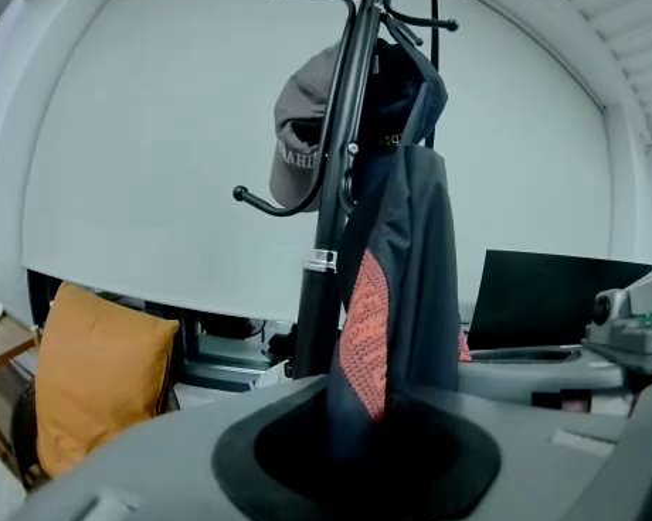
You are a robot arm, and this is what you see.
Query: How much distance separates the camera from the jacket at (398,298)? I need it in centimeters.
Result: The camera sees the jacket at (398,298) at a depth of 10.1 cm.
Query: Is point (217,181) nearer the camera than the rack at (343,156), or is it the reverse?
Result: Of point (217,181) and the rack at (343,156), the lower depth value goes to the rack at (343,156).
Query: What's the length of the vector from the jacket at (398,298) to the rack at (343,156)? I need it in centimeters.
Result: As the crow flies, the jacket at (398,298) to the rack at (343,156) is 16.9 cm.
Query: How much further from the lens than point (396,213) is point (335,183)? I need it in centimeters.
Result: Along the optical axis, point (335,183) is offset behind point (396,213) by 11.0 cm.
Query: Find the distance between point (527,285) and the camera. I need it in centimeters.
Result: Measured from the camera, point (527,285) is 33.7 cm away.
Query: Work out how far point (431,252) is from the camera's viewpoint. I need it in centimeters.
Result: Point (431,252) has a depth from the camera of 10.4 cm.
